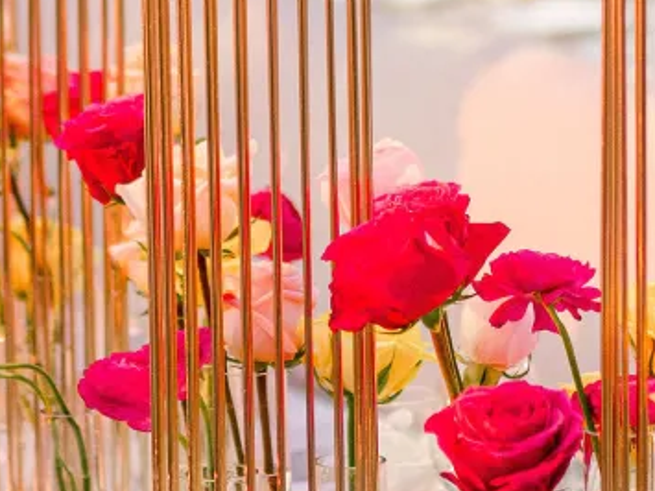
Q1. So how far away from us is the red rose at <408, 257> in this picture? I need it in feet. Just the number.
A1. 5.4

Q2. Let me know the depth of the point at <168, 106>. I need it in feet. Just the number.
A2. 5.5

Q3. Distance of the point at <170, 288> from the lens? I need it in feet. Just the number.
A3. 5.6

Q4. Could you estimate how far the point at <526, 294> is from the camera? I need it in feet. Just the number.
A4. 5.6

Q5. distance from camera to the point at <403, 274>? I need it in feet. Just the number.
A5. 5.4

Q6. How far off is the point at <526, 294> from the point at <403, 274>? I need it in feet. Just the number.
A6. 0.3

